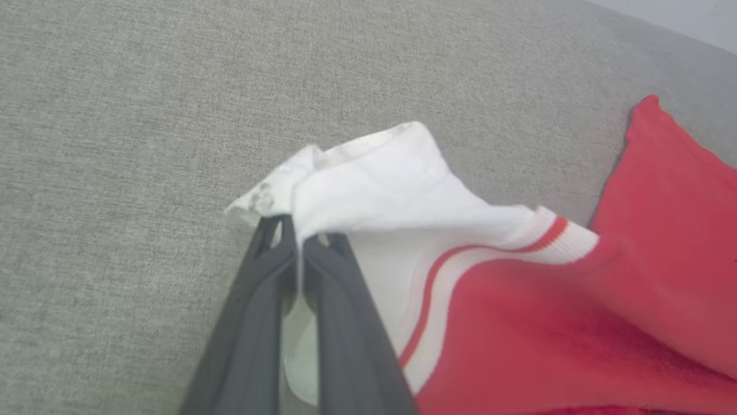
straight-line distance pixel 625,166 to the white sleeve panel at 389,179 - 22.3 cm
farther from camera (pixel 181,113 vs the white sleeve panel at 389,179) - pixel 181,113
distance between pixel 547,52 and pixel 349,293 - 30.9 cm
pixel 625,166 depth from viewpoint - 26.7 cm
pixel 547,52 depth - 31.2 cm
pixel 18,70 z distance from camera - 15.5 cm
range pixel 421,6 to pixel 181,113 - 20.1 cm
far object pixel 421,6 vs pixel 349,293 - pixel 421,6
